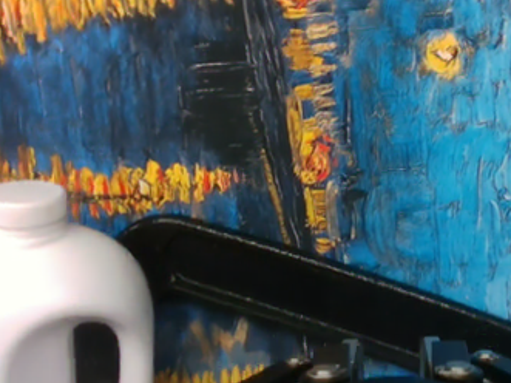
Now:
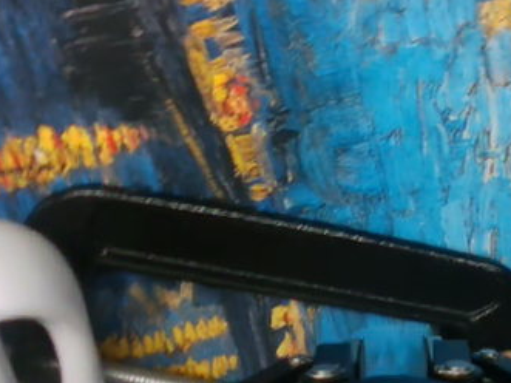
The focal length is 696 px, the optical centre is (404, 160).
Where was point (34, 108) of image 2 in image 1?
[148, 144]
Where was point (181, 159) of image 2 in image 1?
[262, 205]
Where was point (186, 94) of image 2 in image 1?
[277, 147]
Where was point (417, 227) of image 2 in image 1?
[462, 300]
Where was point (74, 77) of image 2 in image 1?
[188, 121]
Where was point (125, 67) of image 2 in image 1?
[232, 116]
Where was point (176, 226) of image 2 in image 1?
[246, 264]
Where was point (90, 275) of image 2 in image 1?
[160, 302]
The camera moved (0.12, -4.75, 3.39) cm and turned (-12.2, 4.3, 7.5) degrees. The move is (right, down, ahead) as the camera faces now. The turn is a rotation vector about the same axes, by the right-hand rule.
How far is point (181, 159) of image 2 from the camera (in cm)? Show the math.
In image 1: (262, 205)
Lens distortion: small
With the camera's turn undone = (262, 205) rotated by (12.2, -4.3, -7.5) degrees = (203, 78)
Disparity in y = 78 - 159 = -81 px
Pixels from centre = 78 - 160 = -82 px
Depth = (focal length * move down - pixels from centre * move ahead) / disparity = (696 * (-4.75) - (-82) * 3.39) / (-81) = (-3306 - (-277.98)) / (-81) = -3028.02 / (-81) = 37.4 cm
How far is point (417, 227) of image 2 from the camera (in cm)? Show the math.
In image 1: (462, 300)
Lens distortion: small
With the camera's turn undone = (462, 300) rotated by (12.2, -4.3, -7.5) degrees = (417, 145)
Disparity in y = 145 - 227 = -82 px
Pixels from centre = 145 - 160 = -15 px
Depth = (focal length * move down - pixels from centre * move ahead) / disparity = (696 * (-4.75) - (-15) * 3.39) / (-82) = (-3306 - (-50.85)) / (-82) = -3255.15 / (-82) = 39.7 cm
